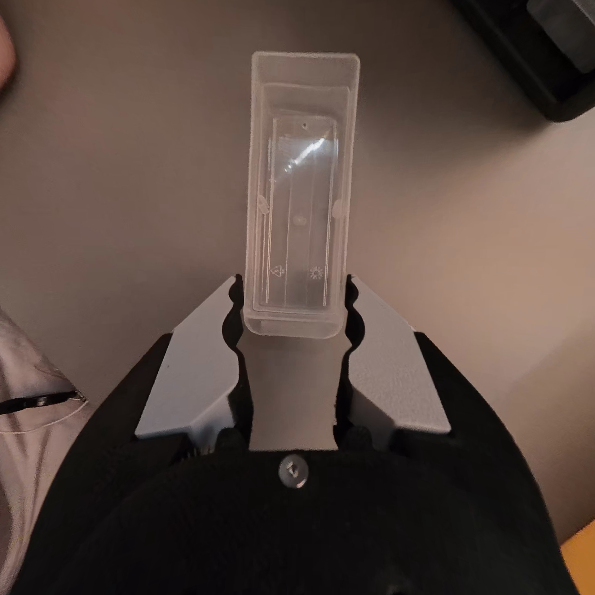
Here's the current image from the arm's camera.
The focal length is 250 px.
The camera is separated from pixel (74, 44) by 170 mm.
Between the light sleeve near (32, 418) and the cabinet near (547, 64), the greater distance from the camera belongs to the light sleeve.
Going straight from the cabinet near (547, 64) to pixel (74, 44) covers 301 mm.
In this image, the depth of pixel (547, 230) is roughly 170 mm.
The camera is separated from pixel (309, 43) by 166 mm.
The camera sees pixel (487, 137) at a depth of 167 mm.
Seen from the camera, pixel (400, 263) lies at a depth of 174 mm.
